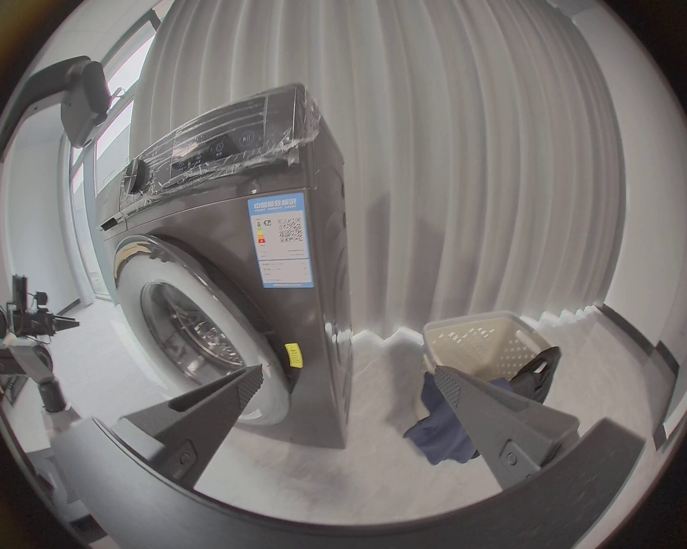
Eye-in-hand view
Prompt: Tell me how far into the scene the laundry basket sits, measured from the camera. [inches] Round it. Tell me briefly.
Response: Estimated at 22 inches.

